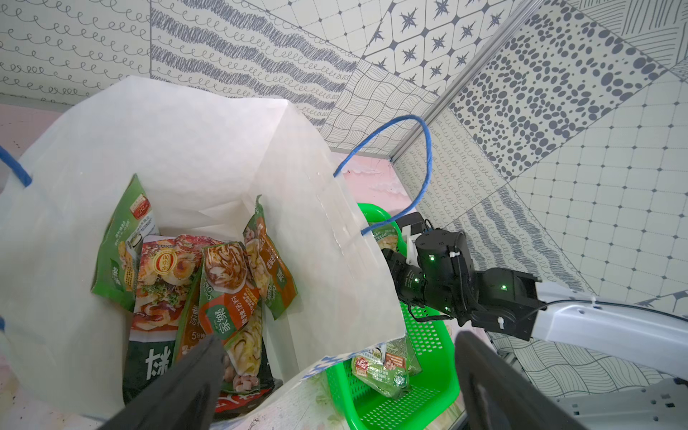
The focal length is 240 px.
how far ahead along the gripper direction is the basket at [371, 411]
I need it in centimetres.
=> ~15.1 centimetres
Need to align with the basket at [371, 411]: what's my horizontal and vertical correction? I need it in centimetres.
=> 5.3 centimetres to the right, 36.8 centimetres down
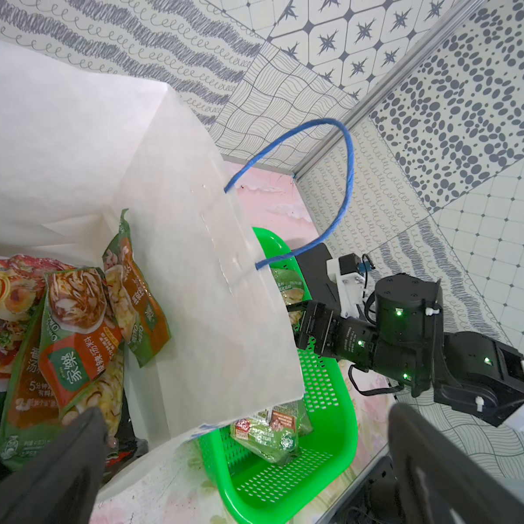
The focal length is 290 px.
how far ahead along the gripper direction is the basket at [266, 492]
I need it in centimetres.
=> ~13.6 centimetres
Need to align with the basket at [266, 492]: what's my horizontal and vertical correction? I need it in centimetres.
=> 2.3 centimetres to the right, 31.8 centimetres down
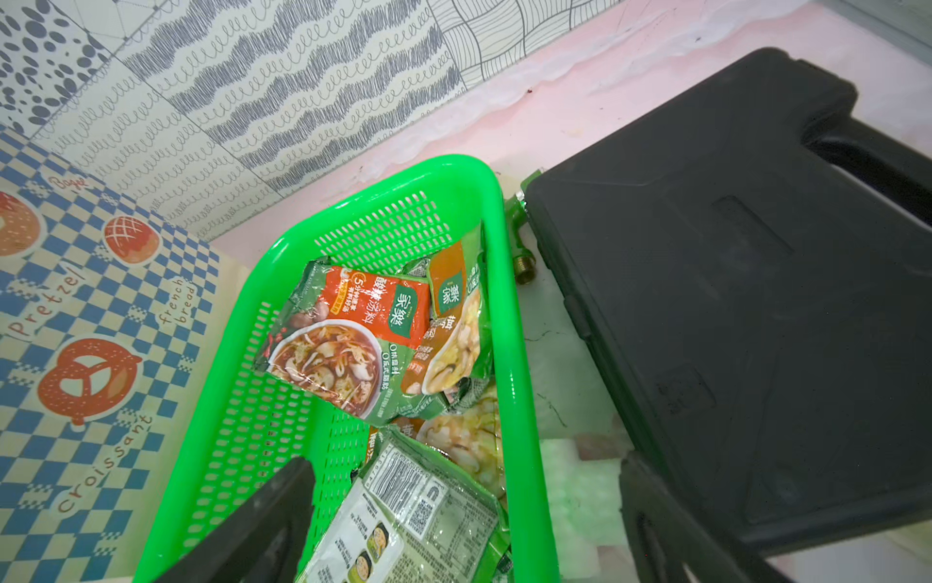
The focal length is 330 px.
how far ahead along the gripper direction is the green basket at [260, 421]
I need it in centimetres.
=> ~13.7 centimetres
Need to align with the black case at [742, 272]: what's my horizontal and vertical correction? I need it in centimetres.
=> 13.9 centimetres to the right, 2.1 centimetres up
